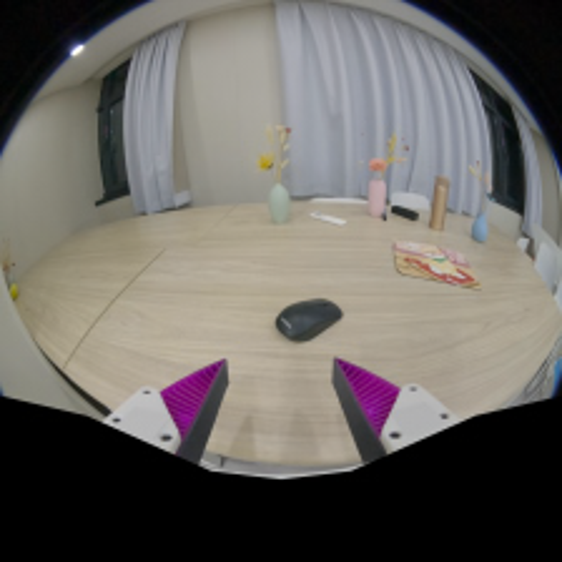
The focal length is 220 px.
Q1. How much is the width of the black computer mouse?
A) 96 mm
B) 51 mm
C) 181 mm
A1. B

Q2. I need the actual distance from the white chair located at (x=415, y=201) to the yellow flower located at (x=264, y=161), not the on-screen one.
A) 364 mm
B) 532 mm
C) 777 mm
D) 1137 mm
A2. D

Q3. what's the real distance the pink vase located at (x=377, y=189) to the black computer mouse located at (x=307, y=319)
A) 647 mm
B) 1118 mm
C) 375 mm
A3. A

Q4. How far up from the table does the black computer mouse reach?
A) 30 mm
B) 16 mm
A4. A

